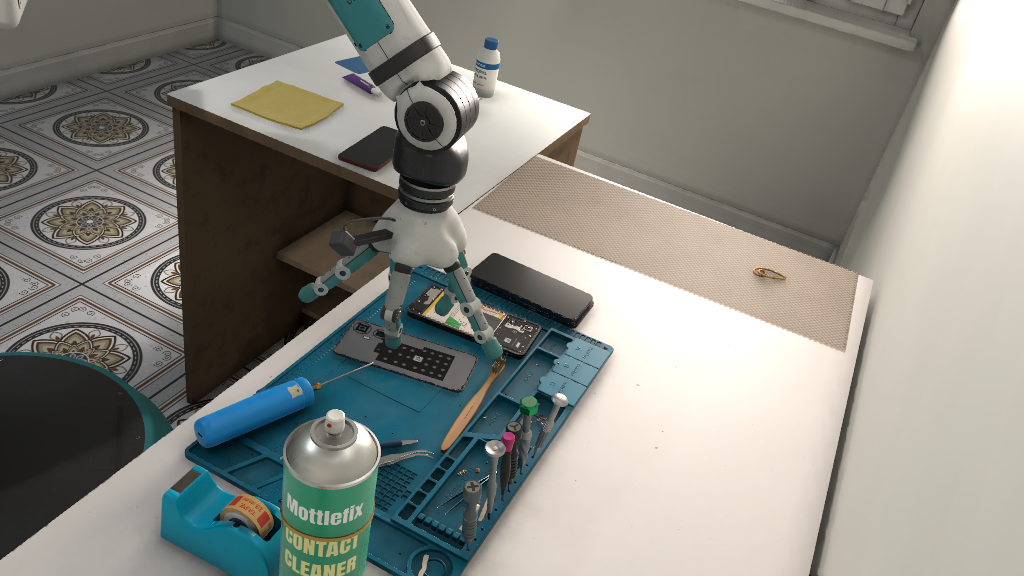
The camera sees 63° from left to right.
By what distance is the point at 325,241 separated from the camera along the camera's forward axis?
6.681 feet

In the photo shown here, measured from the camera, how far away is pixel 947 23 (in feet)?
7.834

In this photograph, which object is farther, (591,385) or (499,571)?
(591,385)

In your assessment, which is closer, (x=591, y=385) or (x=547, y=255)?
(x=591, y=385)

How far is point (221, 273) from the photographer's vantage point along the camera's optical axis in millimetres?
1798

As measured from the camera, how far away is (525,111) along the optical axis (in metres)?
1.724

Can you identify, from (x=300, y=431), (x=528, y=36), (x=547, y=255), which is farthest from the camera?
(x=528, y=36)

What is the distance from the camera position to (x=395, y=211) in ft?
2.888

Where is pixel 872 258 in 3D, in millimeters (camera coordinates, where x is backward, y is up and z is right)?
(-1654, 59, 716)

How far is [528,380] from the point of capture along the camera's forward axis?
1.001m

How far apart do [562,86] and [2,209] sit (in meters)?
1.887

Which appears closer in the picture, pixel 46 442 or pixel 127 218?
pixel 46 442

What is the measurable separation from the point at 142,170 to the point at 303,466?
244.1cm

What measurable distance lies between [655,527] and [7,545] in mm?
991

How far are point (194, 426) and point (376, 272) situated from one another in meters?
1.164

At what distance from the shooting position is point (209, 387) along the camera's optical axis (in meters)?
1.926

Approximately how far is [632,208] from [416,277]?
461mm

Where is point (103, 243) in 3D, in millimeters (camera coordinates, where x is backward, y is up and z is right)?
(-2336, 125, -1146)

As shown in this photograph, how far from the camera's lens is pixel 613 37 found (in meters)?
2.963

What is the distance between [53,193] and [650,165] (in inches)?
78.71

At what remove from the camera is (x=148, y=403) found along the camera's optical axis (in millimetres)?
1562

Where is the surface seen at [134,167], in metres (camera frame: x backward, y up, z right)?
(-2.704, 0.391, -1.226)

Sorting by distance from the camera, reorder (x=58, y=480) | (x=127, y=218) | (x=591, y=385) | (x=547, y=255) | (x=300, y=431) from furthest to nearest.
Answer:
(x=127, y=218)
(x=58, y=480)
(x=547, y=255)
(x=591, y=385)
(x=300, y=431)
